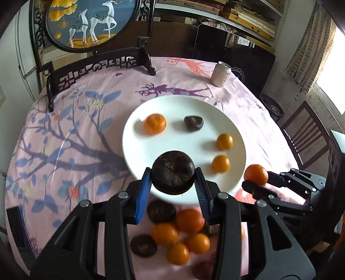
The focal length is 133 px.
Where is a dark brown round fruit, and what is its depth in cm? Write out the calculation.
Pixel: (173, 172)
Endpoints: (151, 173), (194, 173)
Size in the image = 194 − 151 = 43 px
Physical size ≈ 3.8 cm
Depth = focal length × physical size / size in the image = 133 × 3.8 / 43 = 11.8 cm
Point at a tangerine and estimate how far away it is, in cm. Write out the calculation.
Pixel: (155, 124)
Endpoints: (144, 128), (165, 120)
Size in the image = √((165 − 144)² + (128 − 120)²) = 22 px
Physical size ≈ 4.5 cm
Depth = focal length × physical size / size in the image = 133 × 4.5 / 22 = 27.2 cm
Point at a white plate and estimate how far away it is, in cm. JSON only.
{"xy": [189, 140], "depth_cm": 28.1}
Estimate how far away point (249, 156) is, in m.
0.287
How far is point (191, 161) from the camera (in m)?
0.118
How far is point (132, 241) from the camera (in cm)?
14.3
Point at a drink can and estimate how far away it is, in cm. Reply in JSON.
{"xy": [220, 74], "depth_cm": 42.0}
